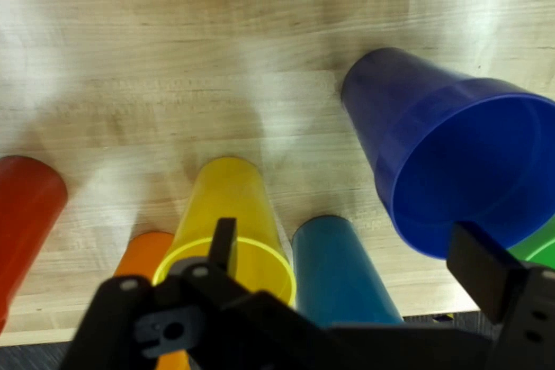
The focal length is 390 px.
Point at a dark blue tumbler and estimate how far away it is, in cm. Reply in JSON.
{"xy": [471, 143], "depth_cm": 23.6}
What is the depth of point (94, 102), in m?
0.299
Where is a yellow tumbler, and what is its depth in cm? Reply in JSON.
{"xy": [229, 195], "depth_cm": 26.3}
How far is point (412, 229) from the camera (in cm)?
20.7
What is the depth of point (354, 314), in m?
0.258
